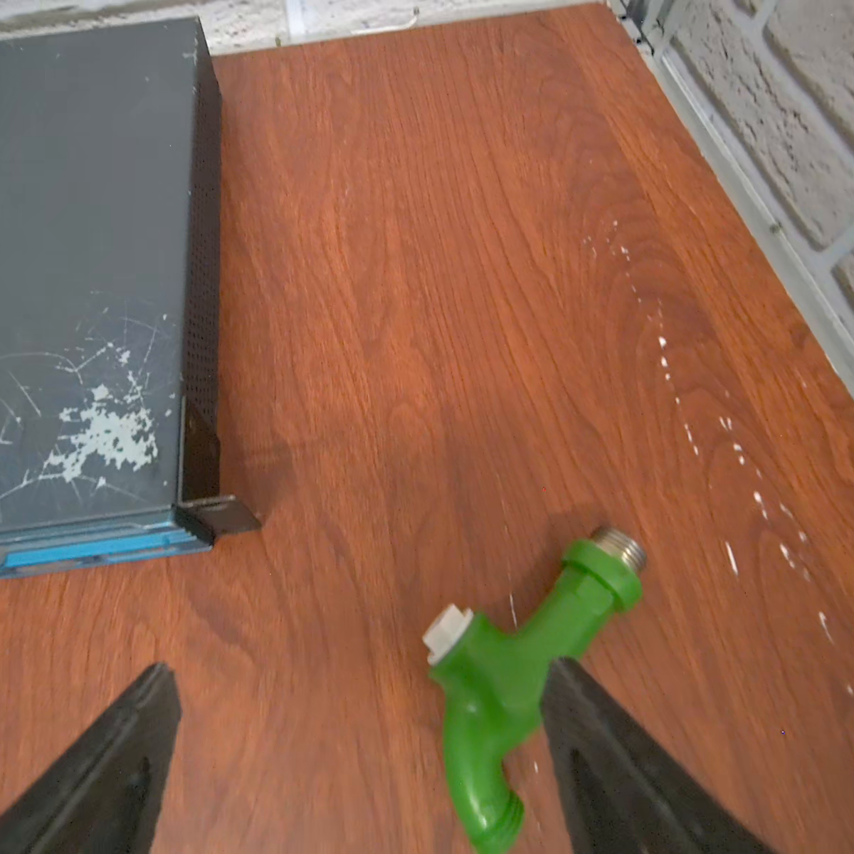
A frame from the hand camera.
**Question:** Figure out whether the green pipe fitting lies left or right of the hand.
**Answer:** right

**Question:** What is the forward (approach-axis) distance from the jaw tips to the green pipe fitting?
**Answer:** 49 mm

